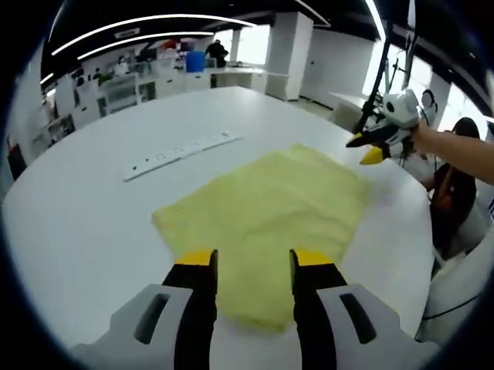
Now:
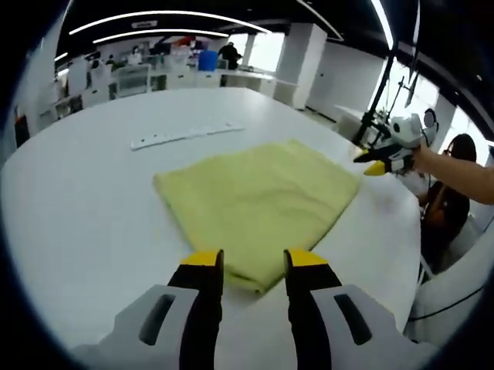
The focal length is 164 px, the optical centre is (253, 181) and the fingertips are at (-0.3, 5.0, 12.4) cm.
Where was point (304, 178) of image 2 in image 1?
[315, 192]
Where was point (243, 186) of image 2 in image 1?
[250, 215]
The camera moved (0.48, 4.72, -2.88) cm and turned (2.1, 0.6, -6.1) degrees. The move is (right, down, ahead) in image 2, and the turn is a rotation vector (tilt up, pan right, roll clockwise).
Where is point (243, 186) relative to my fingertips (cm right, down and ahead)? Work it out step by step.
In image 1: (250, 215)
Lens distortion: small
With the camera's turn undone = (250, 215) rotated by (-2.1, -0.6, 6.1) degrees = (244, 221)
Shift in y = 221 - 186 = 35 px
Pixels from centre = 221 - 181 = 40 px
Depth = (focal length * move down - pixels from centre * move ahead) / shift = (164 * 4.72 - 40 * (-2.88)) / 35 = (774.08 - (-115.2)) / 35 = 889.28 / 35 = 25.4 cm
Right of the camera = (x - centre x) * depth / focal length = (243 - 253) * 25.4 / 164 = -1.5 cm
Down from the camera = (y - centre y) * depth / focal length = (186 - 181) * 25.4 / 164 = 0.8 cm
Offset = (right, down, depth) - fingertips = (-1.5, 0.8, 25.4) - (-0.3, 5.0, 12.4) = (-1.2, -4.2, 13.0) cm
Between the fingers? no
